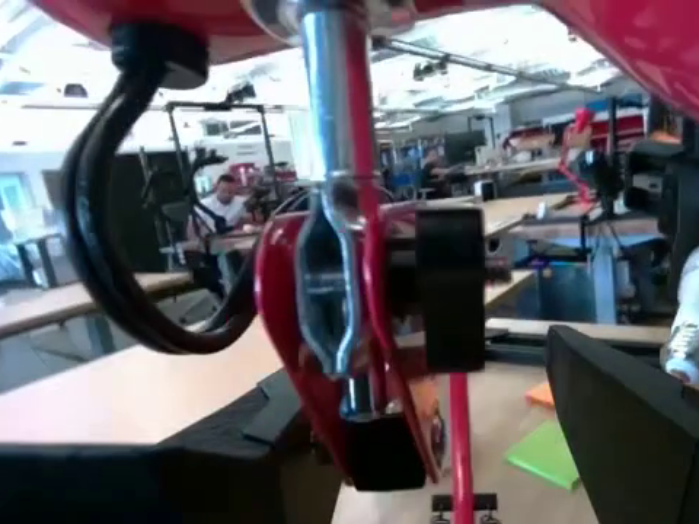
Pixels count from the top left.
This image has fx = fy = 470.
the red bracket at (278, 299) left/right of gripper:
left
